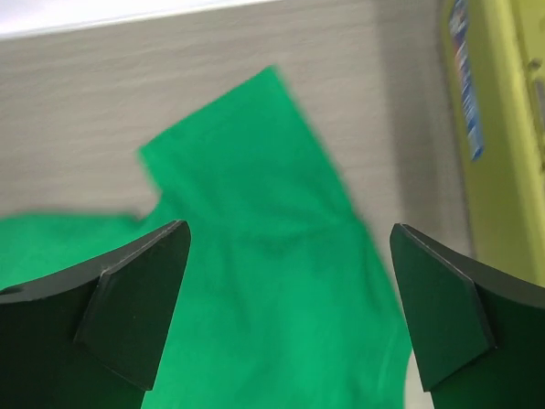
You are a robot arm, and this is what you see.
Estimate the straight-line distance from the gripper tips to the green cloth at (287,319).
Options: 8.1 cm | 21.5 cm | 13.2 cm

21.5 cm

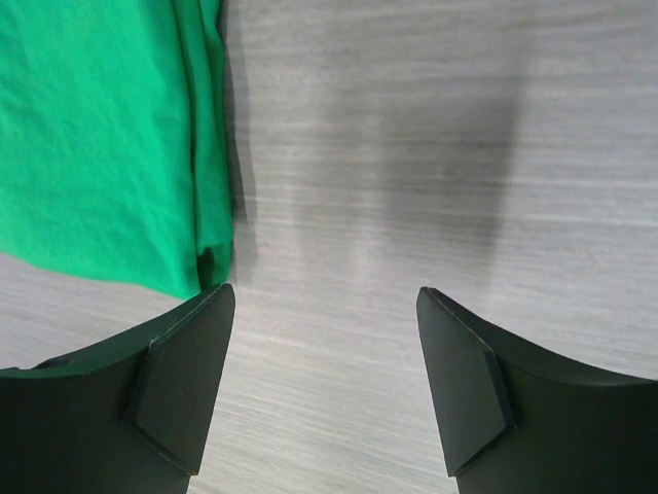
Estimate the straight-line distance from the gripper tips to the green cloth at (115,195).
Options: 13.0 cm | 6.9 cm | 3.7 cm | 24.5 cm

13.0 cm

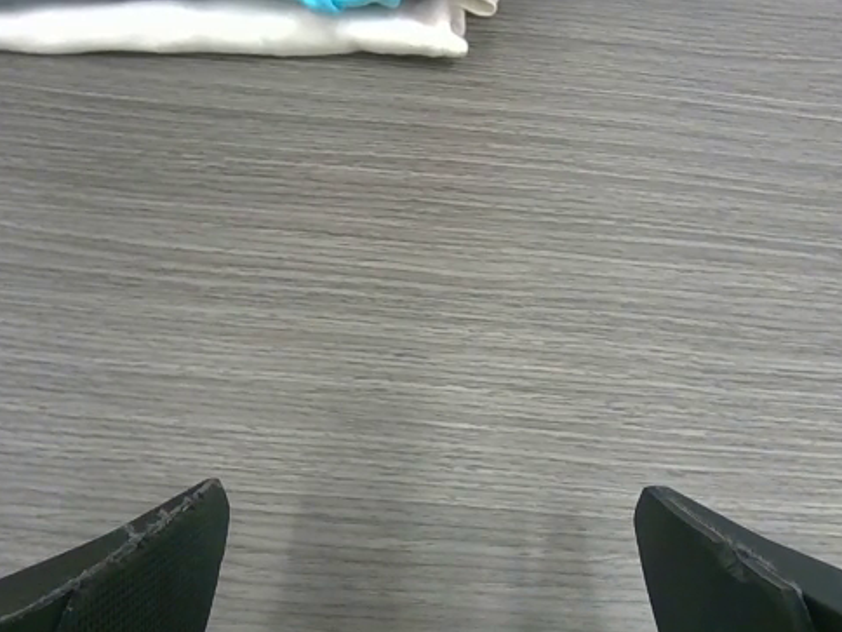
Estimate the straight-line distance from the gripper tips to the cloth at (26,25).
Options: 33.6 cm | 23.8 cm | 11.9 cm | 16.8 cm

23.8 cm

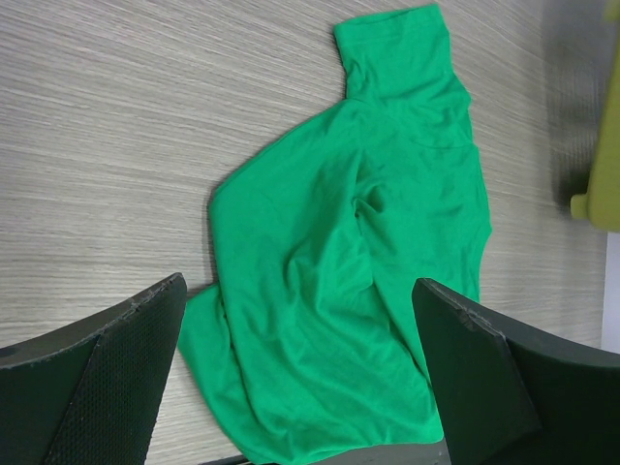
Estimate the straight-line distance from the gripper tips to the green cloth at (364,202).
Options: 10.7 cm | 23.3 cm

23.3 cm

